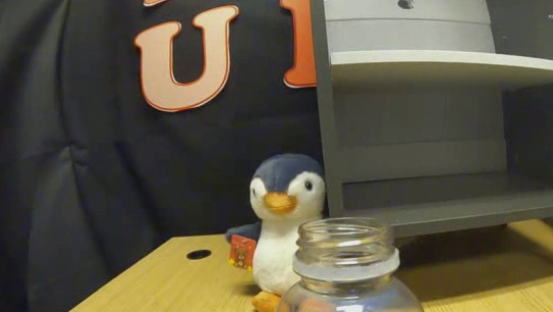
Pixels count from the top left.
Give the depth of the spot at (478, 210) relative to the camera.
0.331 metres
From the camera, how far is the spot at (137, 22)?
0.894 metres
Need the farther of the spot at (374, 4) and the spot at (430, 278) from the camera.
The spot at (374, 4)
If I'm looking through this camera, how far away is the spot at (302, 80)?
0.807 metres
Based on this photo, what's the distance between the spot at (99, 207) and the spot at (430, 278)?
0.930 metres
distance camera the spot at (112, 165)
0.943 metres
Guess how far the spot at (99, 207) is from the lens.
0.913 metres
